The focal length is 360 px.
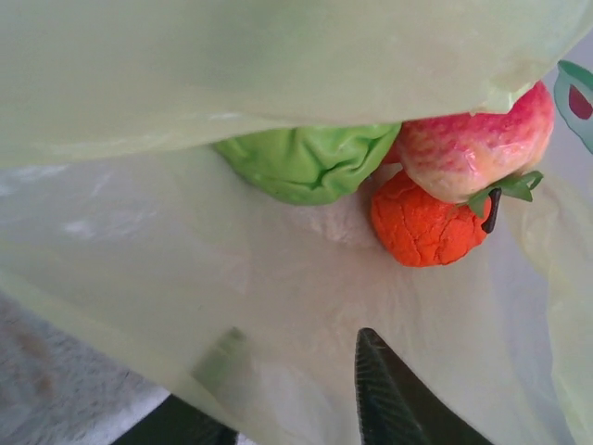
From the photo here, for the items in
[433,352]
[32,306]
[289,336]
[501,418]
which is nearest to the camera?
[32,306]

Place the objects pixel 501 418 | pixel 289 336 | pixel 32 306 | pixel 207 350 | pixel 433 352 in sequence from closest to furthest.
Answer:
1. pixel 32 306
2. pixel 207 350
3. pixel 289 336
4. pixel 433 352
5. pixel 501 418

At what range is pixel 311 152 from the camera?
0.437ft

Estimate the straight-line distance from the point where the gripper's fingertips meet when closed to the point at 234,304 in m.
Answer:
0.064

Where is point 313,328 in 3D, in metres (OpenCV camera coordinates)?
(0.009, 0.050, 0.176)

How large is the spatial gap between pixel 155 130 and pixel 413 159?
10.2 cm

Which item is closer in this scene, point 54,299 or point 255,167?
point 54,299

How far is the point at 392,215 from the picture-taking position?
189 millimetres

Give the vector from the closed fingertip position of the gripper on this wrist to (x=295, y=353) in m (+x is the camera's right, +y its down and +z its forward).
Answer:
(-0.001, 0.027, 0.071)

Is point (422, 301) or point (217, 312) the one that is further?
point (422, 301)

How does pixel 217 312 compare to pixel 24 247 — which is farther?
pixel 217 312

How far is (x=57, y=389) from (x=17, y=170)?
72mm

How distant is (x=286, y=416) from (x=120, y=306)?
8.4cm

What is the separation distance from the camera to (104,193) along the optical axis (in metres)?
0.132

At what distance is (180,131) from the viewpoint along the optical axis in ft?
0.450

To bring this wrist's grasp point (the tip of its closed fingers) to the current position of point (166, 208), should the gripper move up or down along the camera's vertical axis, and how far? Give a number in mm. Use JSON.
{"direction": "up", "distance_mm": 39}

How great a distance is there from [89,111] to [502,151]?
149 millimetres

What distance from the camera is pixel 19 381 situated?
0.108 meters

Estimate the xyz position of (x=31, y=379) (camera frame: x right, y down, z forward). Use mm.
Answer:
(-80, 47, 110)

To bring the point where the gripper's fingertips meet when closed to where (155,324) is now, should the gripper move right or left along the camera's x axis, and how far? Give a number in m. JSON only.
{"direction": "left", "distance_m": 0.053}

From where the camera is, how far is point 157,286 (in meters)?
0.137

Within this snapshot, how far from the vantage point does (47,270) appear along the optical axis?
11.7 cm

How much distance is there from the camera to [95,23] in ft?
0.432

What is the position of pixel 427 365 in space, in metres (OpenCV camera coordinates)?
(0.081, 0.087, 0.221)

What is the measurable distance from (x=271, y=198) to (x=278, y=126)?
0.176ft

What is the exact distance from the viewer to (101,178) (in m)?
0.132

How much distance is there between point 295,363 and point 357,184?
0.280 feet
